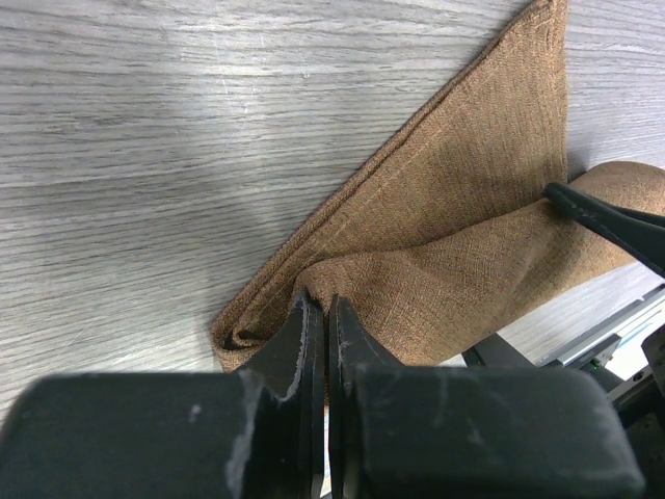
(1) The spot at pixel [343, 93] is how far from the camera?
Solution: 13.2 cm.
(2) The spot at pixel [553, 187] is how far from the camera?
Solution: 18.6 cm.
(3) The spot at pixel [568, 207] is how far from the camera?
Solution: 17.6 cm.
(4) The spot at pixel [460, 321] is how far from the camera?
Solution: 16.7 cm.
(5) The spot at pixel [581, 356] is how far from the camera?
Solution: 48.8 cm.
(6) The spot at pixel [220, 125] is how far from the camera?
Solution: 11.4 cm.
